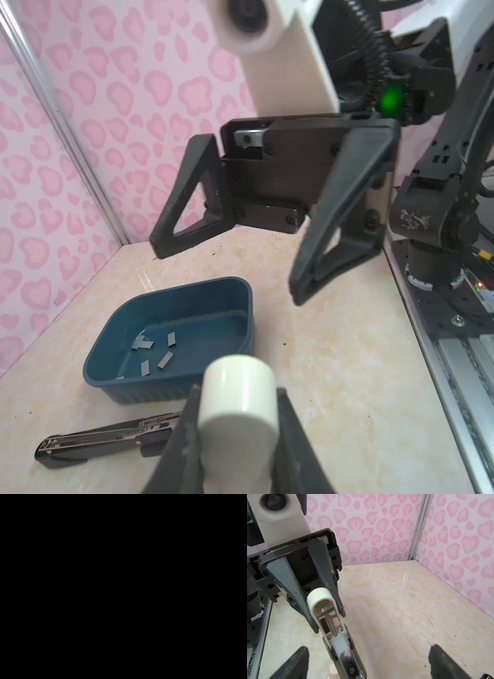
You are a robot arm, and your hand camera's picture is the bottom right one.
### Does the stapler seen at 339,642 lie left or right of the jaws?
left

### How far forward is the stapler seen at 339,642, measured from the fingertips along where the gripper points? Give it in m. Round it.
0.05 m

